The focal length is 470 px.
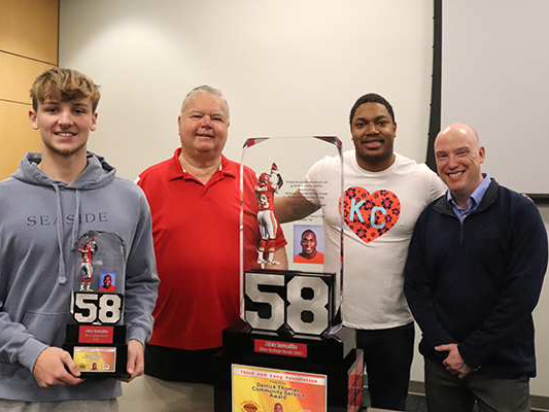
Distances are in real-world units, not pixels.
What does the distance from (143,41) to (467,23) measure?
2.52m

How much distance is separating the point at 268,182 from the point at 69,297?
2.07 ft

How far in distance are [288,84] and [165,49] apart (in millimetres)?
1131

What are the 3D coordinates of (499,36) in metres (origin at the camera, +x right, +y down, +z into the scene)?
(1.42, -1.07, 3.01)

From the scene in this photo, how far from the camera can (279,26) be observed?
358 cm

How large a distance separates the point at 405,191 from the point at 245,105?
201 centimetres

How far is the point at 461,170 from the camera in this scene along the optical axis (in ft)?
5.92

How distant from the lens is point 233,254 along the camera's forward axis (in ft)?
6.05

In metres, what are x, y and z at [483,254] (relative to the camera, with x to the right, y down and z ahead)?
(0.78, 0.18, 1.77)

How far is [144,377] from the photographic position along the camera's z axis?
5.95 feet

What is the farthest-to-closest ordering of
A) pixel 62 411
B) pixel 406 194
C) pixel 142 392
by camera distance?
pixel 406 194
pixel 142 392
pixel 62 411

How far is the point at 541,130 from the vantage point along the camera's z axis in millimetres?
2963

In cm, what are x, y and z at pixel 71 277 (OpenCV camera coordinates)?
(-53, 19, 122)

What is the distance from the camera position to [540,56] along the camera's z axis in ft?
9.64

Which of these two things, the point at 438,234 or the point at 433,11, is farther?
the point at 433,11

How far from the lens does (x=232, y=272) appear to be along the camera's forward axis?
6.03ft

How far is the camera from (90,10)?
4135mm

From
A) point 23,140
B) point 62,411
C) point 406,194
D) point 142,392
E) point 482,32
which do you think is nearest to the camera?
point 62,411

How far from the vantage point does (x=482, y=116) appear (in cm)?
307

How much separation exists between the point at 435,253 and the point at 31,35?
12.6 ft

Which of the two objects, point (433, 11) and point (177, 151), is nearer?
point (177, 151)

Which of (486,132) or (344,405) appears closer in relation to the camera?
(344,405)

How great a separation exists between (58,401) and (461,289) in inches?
55.2
